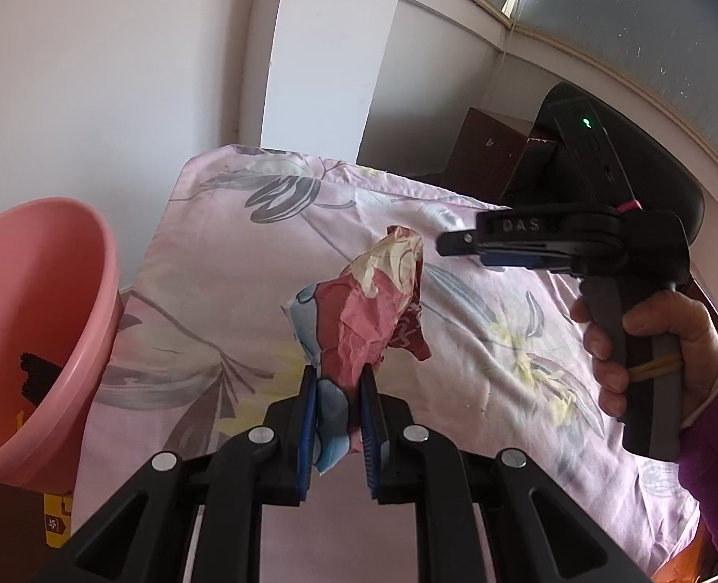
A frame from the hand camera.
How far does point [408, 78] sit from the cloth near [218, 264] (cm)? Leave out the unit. 108.7
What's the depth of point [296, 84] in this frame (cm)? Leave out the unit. 48.2
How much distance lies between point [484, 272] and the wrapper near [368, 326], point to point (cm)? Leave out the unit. 20.7
